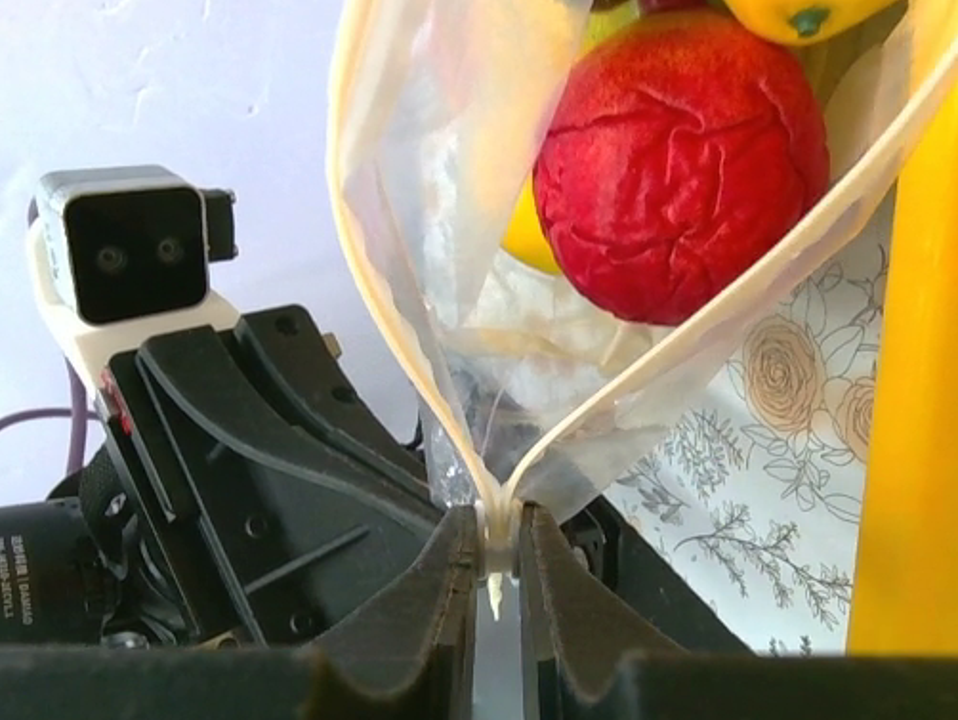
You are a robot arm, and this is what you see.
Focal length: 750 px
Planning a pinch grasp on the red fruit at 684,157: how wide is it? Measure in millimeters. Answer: A gripper closing on the red fruit at 684,157 needs an opening of about 59 mm.
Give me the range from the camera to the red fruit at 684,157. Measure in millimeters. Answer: In this image, the depth of the red fruit at 684,157 is roughly 142 mm.
